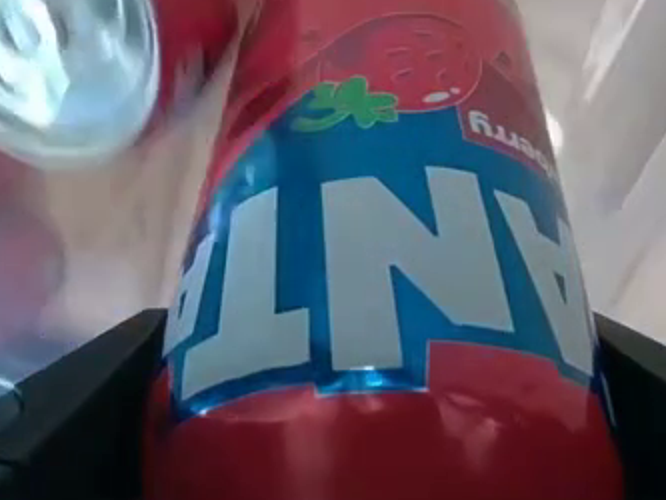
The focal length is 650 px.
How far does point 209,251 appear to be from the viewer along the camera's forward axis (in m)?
0.086

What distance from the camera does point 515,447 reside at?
65mm

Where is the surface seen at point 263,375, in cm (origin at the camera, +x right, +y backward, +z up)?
(-0.7, -6.8, -1.3)

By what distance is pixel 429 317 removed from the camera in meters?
0.069

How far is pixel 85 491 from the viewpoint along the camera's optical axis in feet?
0.236

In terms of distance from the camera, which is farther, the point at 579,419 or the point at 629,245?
the point at 629,245

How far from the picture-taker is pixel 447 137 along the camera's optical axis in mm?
85

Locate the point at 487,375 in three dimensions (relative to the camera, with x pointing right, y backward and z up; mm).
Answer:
(16, -67, -13)

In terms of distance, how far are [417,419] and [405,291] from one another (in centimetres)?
1.4

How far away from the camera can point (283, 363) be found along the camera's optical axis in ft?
0.224

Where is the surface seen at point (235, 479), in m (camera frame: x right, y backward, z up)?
(-0.010, -0.066, -0.023)

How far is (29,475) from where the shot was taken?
0.197 feet

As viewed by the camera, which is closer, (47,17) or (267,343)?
(267,343)

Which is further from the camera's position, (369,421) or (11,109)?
(11,109)

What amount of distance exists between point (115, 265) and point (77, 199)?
0.038 meters

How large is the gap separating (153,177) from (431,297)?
23.2cm

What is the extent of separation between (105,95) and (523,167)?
0.267ft

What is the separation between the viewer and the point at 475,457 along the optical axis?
0.064 metres

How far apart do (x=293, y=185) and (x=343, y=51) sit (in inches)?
1.03

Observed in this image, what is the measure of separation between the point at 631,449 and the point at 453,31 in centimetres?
6.4

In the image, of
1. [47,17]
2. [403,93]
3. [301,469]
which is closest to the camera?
[301,469]

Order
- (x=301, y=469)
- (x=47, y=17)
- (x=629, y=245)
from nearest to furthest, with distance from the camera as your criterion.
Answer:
(x=301, y=469) → (x=47, y=17) → (x=629, y=245)

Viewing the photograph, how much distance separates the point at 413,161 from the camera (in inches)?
3.23
